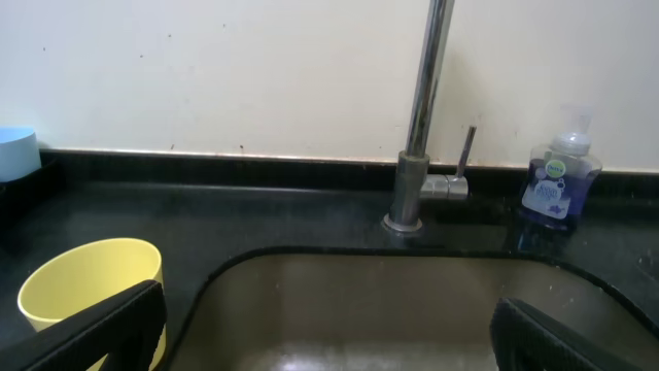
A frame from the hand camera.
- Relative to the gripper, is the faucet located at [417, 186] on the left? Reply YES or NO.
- NO
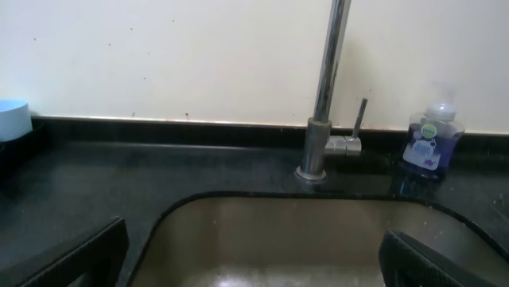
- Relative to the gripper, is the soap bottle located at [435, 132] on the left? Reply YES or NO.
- NO
